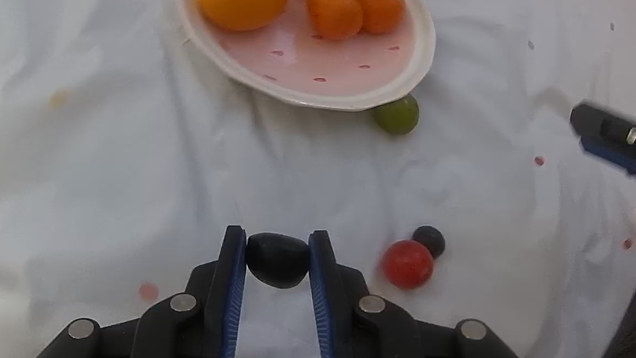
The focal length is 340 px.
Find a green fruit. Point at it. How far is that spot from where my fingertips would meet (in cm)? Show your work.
Where the fingertips would meet: at (275, 242), depth: about 13.1 cm
Green fruit: at (395, 116), depth: about 21.7 cm
Ahead = object depth - fingertip depth = 21.7 - 13.1 = 8.6 cm
Right of the fingertips: about 8.0 cm
Down from the fingertips: about -6.0 cm
Distance = sqrt(ahead^2 + right^2 + down^2) = sqrt(8.6^2 + 8.0^2 + (-6.0)^2) = 13.2 cm
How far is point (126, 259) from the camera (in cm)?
15.9
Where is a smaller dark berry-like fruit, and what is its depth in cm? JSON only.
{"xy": [429, 240], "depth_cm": 19.5}
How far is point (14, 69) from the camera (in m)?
0.17
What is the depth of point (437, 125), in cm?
23.2
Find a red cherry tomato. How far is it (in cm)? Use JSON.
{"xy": [407, 263], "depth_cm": 17.9}
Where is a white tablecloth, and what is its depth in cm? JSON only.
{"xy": [82, 159], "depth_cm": 17.1}
